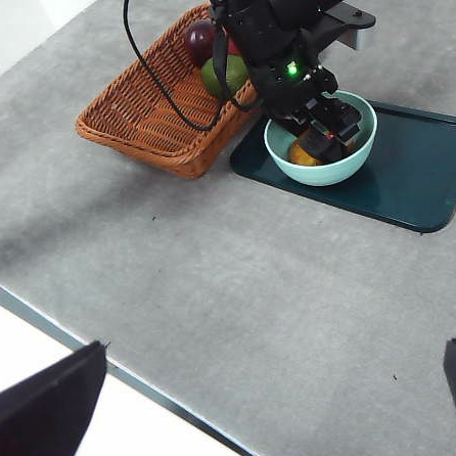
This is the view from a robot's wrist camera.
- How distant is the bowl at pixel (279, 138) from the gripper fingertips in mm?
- 417 millimetres from the fingertips.
